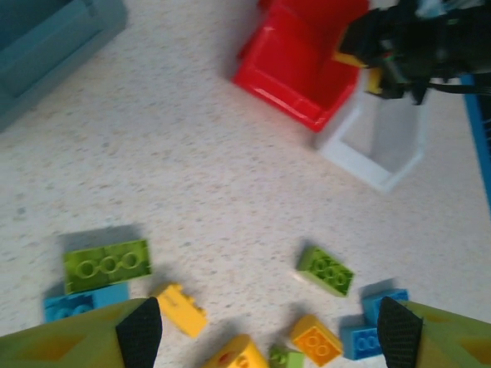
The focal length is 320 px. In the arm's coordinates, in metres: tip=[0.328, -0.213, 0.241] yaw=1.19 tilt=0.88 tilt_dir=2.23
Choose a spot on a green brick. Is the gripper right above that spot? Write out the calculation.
Green brick: at (91, 268)
Going straight down, the gripper lands at: (135, 291)
Gap right in the picture ≈ -0.038 m
Gap up in the picture ≈ 0.018 m
Picture right, in the arm's axes = (cos(yaw), sin(yaw)) = (cos(1.19), sin(1.19)) = (0.372, 0.928)
Picture up, in the arm's axes = (-sin(yaw), cos(yaw)) = (-0.928, 0.372)
Move = gap right * picture right + gap up * picture up = -0.038 * (0.372, 0.928) + 0.018 * (-0.928, 0.372) = (-0.031, -0.029) m
Goal = tip + move = (0.328, -0.213) + (-0.031, -0.029) = (0.297, -0.242) m
Distance to move = sqrt((-0.031)^2 + (-0.029)^2) = 0.042 m
Lined up (within 0.02 m)? 0.042 >= 0.02, so no
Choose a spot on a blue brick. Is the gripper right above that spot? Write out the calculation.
Blue brick: at (60, 307)
Going straight down, the gripper lands at: (135, 291)
Gap right in the picture ≈ -0.056 m
Gap up in the picture ≈ -0.011 m
Picture right, in the arm's axes = (cos(yaw), sin(yaw)) = (cos(1.19), sin(1.19)) = (0.372, 0.928)
Picture up, in the arm's axes = (-sin(yaw), cos(yaw)) = (-0.928, 0.372)
Move = gap right * picture right + gap up * picture up = -0.056 * (0.372, 0.928) + (-0.011) * (-0.928, 0.372) = (-0.011, -0.056) m
Goal = tip + move = (0.328, -0.213) + (-0.011, -0.056) = (0.317, -0.269) m
Distance to move = sqrt((-0.011)^2 + (-0.056)^2) = 0.057 m
Lined up (within 0.02 m)? 0.057 >= 0.02, so no
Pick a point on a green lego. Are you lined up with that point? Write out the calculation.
Green lego: at (287, 361)
Going straight down, the gripper lands at: (135, 291)
Gap right in the picture ≈ 0.138 m
Gap up in the picture ≈ -0.064 m
Picture right, in the arm's axes = (cos(yaw), sin(yaw)) = (cos(1.19), sin(1.19)) = (0.372, 0.928)
Picture up, in the arm's axes = (-sin(yaw), cos(yaw)) = (-0.928, 0.372)
Move = gap right * picture right + gap up * picture up = 0.138 * (0.372, 0.928) + (-0.064) * (-0.928, 0.372) = (0.111, 0.104) m
Goal = tip + move = (0.328, -0.213) + (0.111, 0.104) = (0.439, -0.109) m
Distance to move = sqrt(0.111^2 + 0.104^2) = 0.152 m
Lined up (within 0.02 m)? 0.152 >= 0.02, so no
